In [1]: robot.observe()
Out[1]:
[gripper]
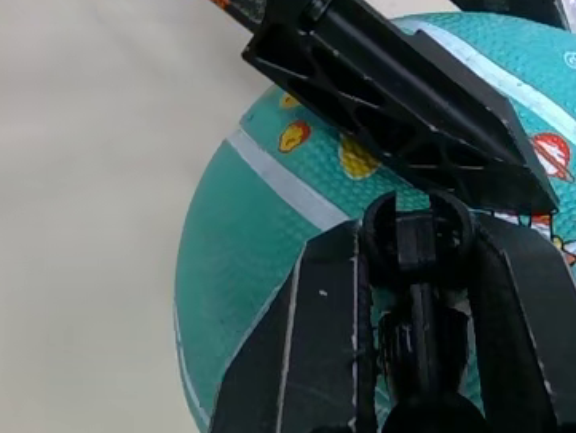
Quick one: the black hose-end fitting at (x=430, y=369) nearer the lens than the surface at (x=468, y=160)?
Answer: yep
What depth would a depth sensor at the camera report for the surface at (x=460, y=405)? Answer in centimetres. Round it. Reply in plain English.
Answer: The surface at (x=460, y=405) lies at roughly 8 centimetres from the camera.
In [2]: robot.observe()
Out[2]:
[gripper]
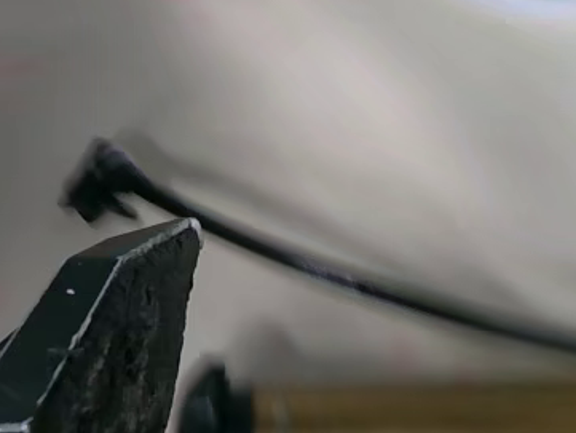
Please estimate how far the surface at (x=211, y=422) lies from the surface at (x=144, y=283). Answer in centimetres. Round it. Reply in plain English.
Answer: The surface at (x=211, y=422) and the surface at (x=144, y=283) are 10 centimetres apart.
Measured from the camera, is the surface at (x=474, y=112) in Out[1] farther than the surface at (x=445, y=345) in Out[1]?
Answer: yep
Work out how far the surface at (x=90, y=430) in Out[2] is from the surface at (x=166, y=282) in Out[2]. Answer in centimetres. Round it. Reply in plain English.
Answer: The surface at (x=90, y=430) in Out[2] and the surface at (x=166, y=282) in Out[2] are 3 centimetres apart.
